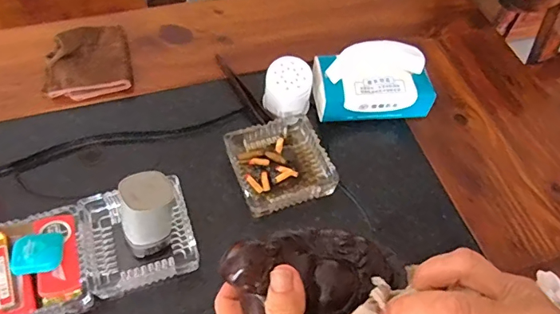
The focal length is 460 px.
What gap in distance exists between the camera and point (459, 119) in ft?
2.230

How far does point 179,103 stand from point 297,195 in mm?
236

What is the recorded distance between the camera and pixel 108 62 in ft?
2.196

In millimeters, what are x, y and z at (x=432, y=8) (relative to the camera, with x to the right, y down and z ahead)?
(271, -264, 816)

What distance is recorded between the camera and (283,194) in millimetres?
576

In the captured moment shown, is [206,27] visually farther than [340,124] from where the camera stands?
Yes

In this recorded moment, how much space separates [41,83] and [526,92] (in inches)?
28.84

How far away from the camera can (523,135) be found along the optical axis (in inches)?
26.13

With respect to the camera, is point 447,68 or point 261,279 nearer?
point 261,279

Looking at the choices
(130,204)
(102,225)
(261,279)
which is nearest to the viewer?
(261,279)

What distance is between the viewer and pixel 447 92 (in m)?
0.702

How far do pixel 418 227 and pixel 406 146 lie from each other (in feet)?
0.424

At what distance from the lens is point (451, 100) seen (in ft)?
2.275

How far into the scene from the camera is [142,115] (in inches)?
26.22

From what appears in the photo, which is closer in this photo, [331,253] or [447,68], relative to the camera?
[331,253]

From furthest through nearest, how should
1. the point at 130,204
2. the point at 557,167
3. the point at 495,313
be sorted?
the point at 557,167 → the point at 130,204 → the point at 495,313

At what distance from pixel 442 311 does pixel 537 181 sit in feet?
1.559

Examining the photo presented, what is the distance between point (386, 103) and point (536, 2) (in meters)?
0.626

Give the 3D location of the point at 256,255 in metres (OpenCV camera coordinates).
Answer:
(-0.014, 0.058, 0.272)

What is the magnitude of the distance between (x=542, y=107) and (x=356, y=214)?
1.169 feet

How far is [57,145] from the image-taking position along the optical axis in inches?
24.76

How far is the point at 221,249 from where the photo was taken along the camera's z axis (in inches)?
22.05

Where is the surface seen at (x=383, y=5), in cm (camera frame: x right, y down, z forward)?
(18.5, -27.2, 82.1)
